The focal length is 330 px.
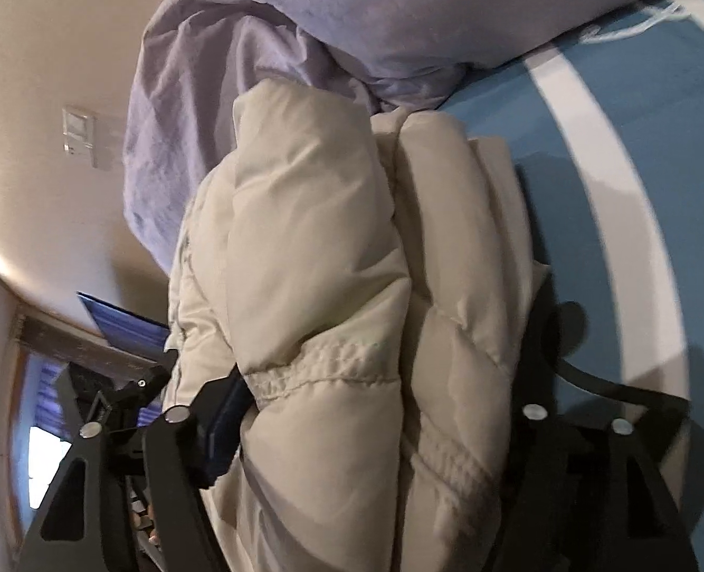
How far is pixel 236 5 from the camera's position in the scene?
0.22 meters

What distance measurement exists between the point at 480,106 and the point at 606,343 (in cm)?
18.9

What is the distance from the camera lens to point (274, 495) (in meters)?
0.07

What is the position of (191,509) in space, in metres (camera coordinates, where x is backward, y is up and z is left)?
(-0.049, -0.047, 0.033)

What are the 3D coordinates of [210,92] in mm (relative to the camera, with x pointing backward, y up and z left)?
(-278, 203, 153)

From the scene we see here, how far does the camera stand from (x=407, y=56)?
0.20 meters

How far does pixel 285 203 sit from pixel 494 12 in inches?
7.57

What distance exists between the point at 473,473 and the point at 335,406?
3.9cm

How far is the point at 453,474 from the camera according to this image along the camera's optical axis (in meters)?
0.07

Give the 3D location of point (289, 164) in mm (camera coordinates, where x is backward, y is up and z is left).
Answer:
(-80, 31, 16)

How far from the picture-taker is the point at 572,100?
0.13 meters

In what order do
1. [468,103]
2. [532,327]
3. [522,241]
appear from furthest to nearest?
[468,103], [532,327], [522,241]

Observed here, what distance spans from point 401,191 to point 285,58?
0.763 feet

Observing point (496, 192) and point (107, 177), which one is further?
point (107, 177)

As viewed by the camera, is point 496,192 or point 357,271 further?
point 496,192

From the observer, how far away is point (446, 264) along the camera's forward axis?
0.09 metres

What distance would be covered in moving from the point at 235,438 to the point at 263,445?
17 millimetres

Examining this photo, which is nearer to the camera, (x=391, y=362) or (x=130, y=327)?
(x=391, y=362)

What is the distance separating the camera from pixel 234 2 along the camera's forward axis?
0.22 metres

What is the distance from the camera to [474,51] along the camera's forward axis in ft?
0.58

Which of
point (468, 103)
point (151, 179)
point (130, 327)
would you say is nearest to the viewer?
point (468, 103)

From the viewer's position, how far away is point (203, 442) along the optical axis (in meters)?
0.08

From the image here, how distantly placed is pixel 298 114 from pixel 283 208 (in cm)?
2.8
